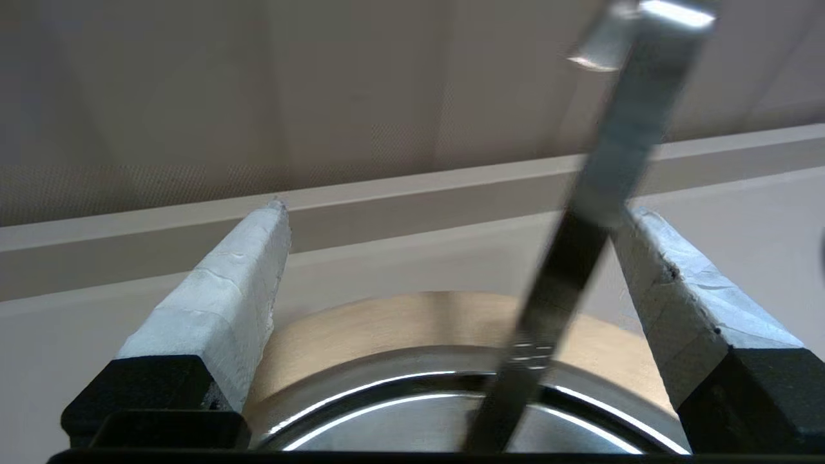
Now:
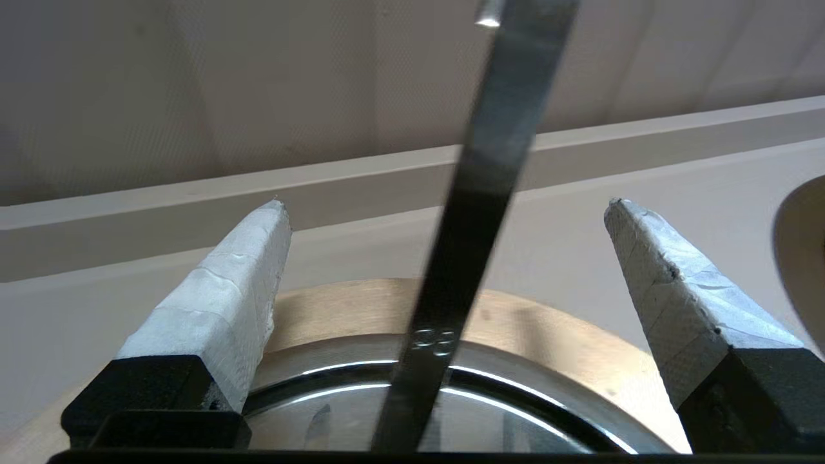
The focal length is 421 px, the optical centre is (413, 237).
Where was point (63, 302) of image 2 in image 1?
[114, 312]
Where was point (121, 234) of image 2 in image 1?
[169, 246]
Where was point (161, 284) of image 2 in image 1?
hidden
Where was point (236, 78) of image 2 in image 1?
[280, 98]
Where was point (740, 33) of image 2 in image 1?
[761, 51]
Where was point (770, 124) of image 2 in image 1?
[791, 139]
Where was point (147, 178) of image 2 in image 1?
[191, 192]
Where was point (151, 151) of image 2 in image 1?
[196, 166]
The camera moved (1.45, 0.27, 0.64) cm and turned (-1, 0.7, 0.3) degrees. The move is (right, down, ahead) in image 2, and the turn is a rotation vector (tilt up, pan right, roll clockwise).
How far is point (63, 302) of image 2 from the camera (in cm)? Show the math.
In image 1: (114, 312)
Lens distortion: small
Without the rotation = (114, 312) rotated by (1, -0.7, -0.3) degrees = (107, 307)
Shift in x = 107 − 63 = 44 px
Pixels from centre = 107 − 413 = -306 px
Depth = (focal length × move right − pixels from centre × move ahead) ÷ shift = (421 × 1.45 − (-306) × 0.64) ÷ 44 = (610.45 − (-195.84)) ÷ 44 = 806.29 ÷ 44 = 18.3 cm
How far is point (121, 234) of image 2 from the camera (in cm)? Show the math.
In image 1: (169, 246)
Lens distortion: small
Without the rotation = (169, 246) rotated by (1, -0.7, -0.3) degrees = (162, 240)
Shift in x = 162 − 121 = 41 px
Pixels from centre = 162 − 413 = -251 px
Depth = (focal length × move right − pixels from centre × move ahead) ÷ shift = (421 × 1.45 − (-251) × 0.64) ÷ 41 = (610.45 − (-160.64)) ÷ 41 = 771.09 ÷ 41 = 18.8 cm
